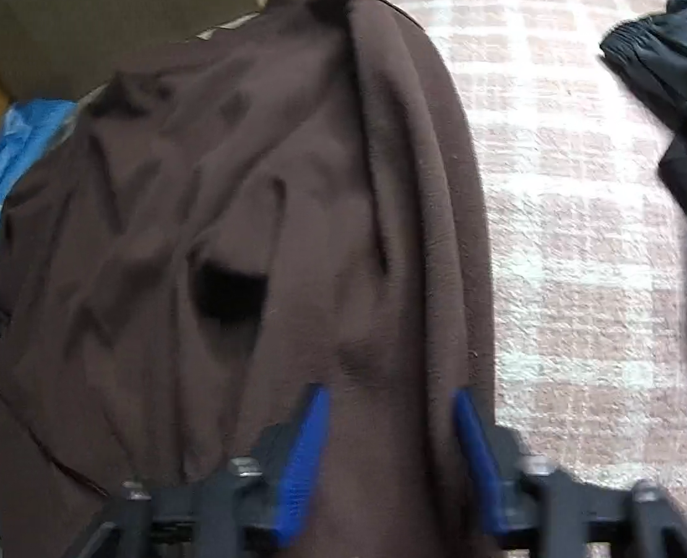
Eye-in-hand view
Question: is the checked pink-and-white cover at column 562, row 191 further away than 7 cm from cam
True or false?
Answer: true

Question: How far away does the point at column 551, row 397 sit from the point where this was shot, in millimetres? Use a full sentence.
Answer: From the viewpoint of this photo, the point at column 551, row 397 is 124 mm away.

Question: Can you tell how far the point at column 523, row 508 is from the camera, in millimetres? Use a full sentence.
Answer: Relative to the camera, the point at column 523, row 508 sits at a depth of 61 mm.

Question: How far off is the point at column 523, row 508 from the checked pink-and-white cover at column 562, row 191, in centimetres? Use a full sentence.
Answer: Between the checked pink-and-white cover at column 562, row 191 and the point at column 523, row 508, the distance is 14 cm.

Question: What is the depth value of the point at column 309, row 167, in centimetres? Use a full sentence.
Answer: From where the picture was taken, the point at column 309, row 167 is about 17 cm away.

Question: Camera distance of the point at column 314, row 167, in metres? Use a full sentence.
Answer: The point at column 314, row 167 appears at a camera distance of 0.17 m.

